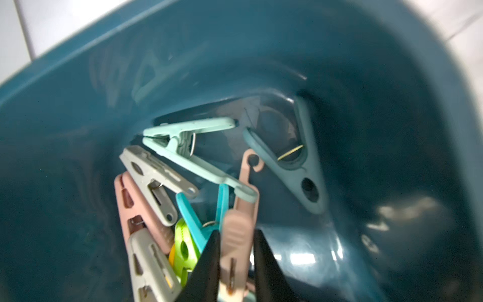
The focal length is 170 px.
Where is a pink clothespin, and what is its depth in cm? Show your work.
Location: (240, 217)
Edge pixels: (223, 223), (254, 227)
Span in pixels = √((254 - 223)² + (227 - 223)²) = 31 px
Physical span ≈ 1.6 cm
Depth = focal length · physical span / span in pixels = 170 · 1.6 / 31 = 8.8 cm
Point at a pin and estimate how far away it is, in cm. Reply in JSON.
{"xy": [299, 172], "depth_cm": 9.3}
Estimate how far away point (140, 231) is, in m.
0.10
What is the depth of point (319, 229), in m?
0.10
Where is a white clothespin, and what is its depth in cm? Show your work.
Location: (156, 286)
Edge pixels: (129, 269), (169, 263)
Span in pixels = √((169 - 129)² + (269 - 263)²) = 40 px
Physical span ≈ 2.4 cm
Depth = focal length · physical span / span in pixels = 170 · 2.4 / 40 = 10.2 cm
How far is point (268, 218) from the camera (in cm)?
10.2
